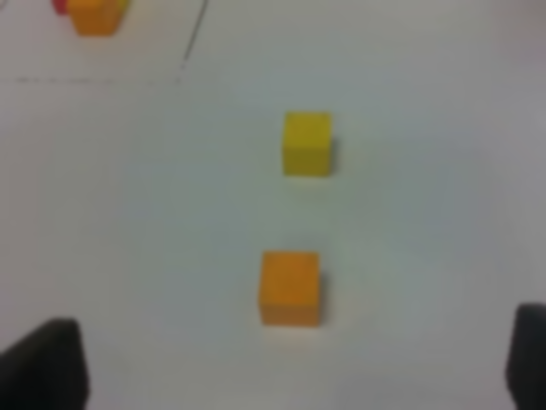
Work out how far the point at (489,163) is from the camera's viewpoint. 17.5 in.
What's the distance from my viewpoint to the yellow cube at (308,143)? 16.6 in.
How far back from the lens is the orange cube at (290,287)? 13.8 in.
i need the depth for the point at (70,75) 22.0 in.
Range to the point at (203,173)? 18.2 in.
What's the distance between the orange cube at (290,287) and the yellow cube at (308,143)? 5.1 in.
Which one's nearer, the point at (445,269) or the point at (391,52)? The point at (445,269).
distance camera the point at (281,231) 16.5 in.
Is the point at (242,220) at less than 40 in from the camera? Yes.
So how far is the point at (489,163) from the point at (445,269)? 4.6 in.
